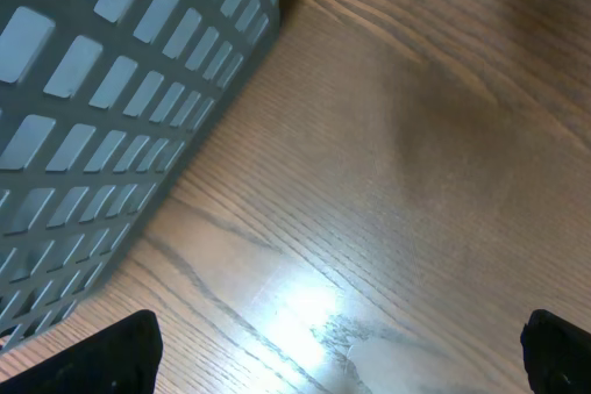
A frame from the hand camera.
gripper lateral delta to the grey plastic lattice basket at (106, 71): 99 millimetres to the left
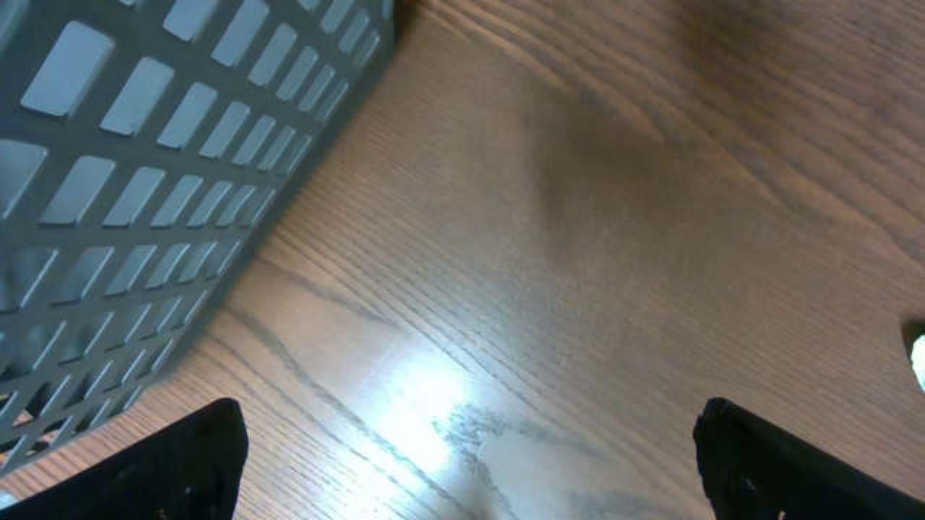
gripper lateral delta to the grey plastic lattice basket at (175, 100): 99 millimetres to the left
